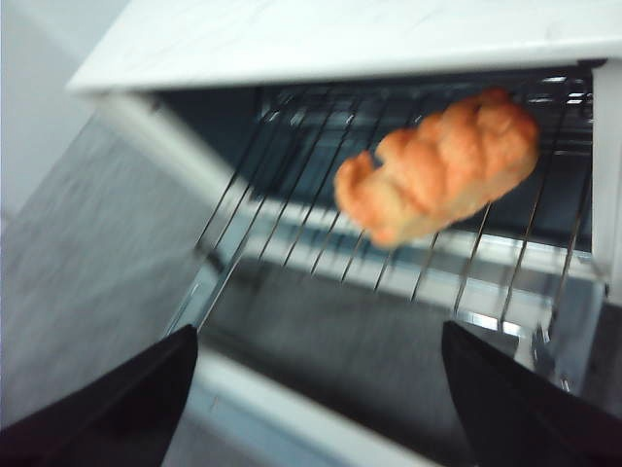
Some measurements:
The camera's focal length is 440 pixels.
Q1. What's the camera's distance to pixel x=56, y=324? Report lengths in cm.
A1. Around 49.6 cm.

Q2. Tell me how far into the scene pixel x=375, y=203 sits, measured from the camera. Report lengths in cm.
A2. Around 22.9 cm.

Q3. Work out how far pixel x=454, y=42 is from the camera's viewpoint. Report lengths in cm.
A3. Around 13.2 cm.

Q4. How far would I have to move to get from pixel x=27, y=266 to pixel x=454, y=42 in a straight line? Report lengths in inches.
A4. Around 25.1 in.

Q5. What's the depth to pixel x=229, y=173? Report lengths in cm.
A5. Around 36.4 cm.

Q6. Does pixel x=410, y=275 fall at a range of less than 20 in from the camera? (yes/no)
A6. Yes.

